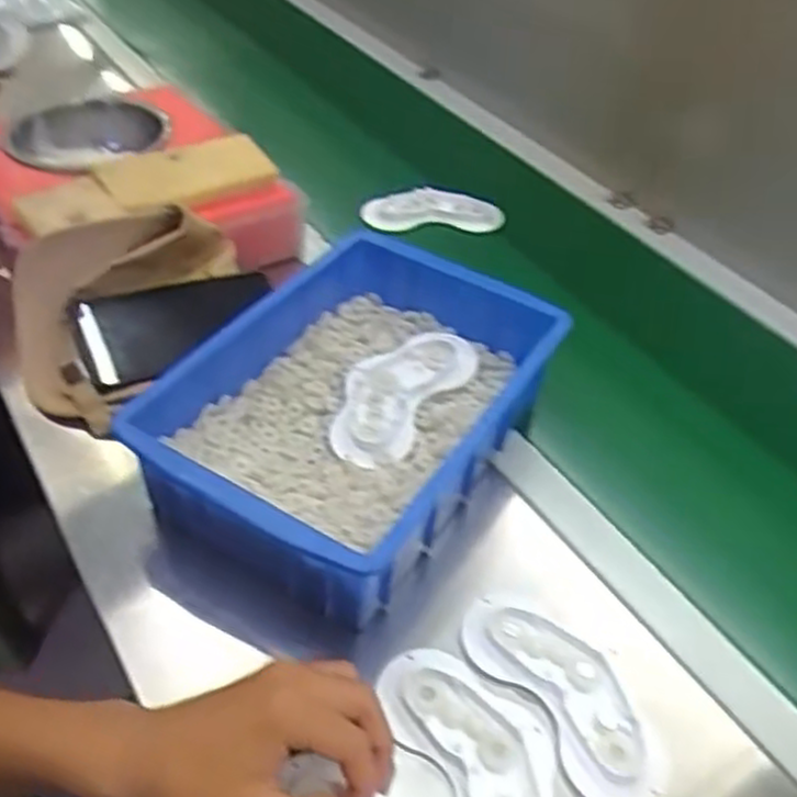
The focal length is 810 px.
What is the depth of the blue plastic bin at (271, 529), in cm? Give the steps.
Endpoints: (443, 259), (221, 550)
Physical size ≈ 27.6 cm
Size in the image = √((443 − 221)² + (550 − 259)²) = 366 px
Depth = focal length × physical size / size in the image = 810 × 27.6 / 366 = 61.1 cm
